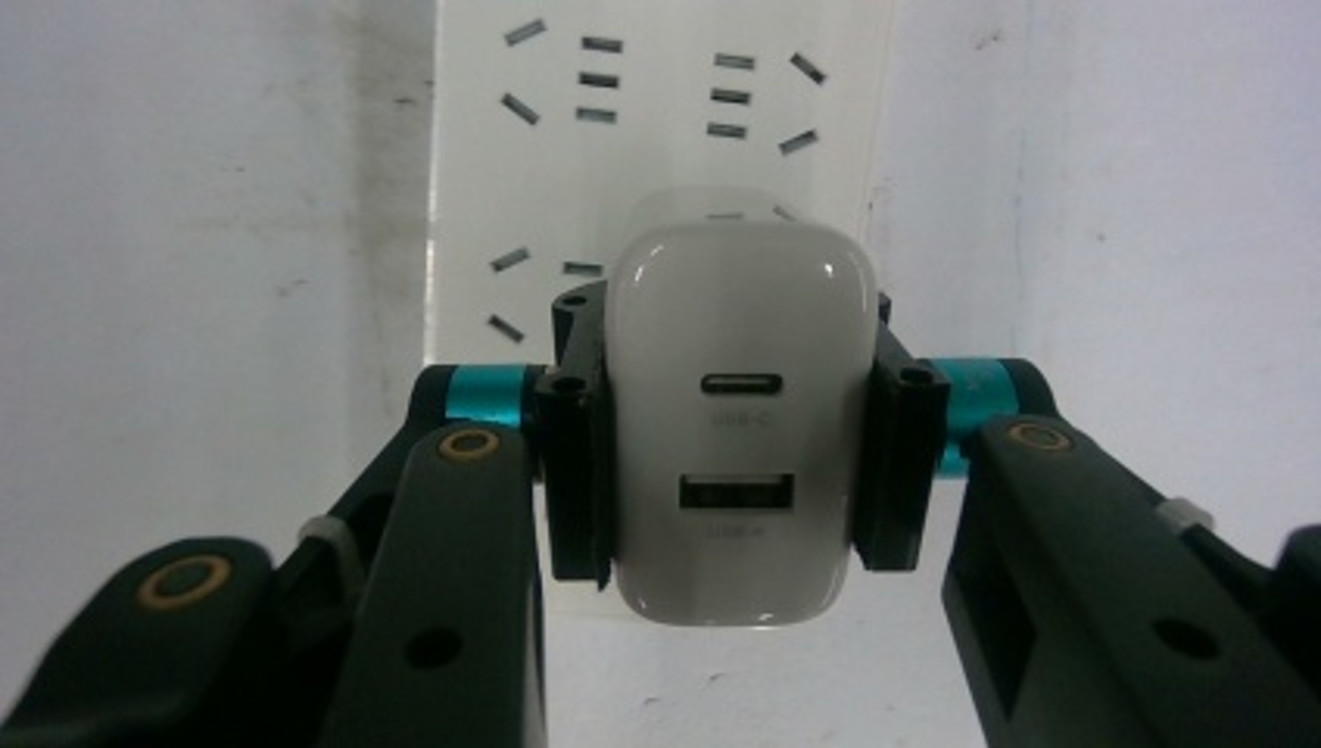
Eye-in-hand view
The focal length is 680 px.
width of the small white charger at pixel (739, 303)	31 mm
